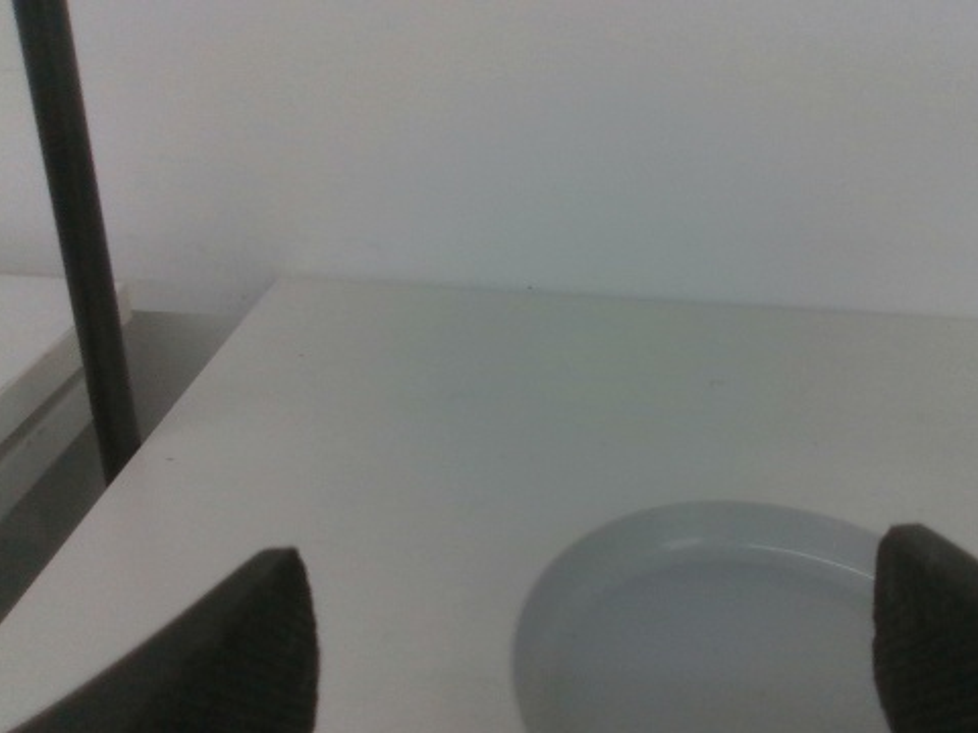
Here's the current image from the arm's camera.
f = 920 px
Question: left/right distance from the fingertips to the dark vertical pole
Round it.
Answer: With respect to the gripper tips, the lateral displacement of the dark vertical pole is 22 cm to the left.

Question: By how much should the gripper move forward to bring its tips level with the dark vertical pole? Round it.
Answer: The fingertips would draw level with the dark vertical pole after a forward move of 30 cm.

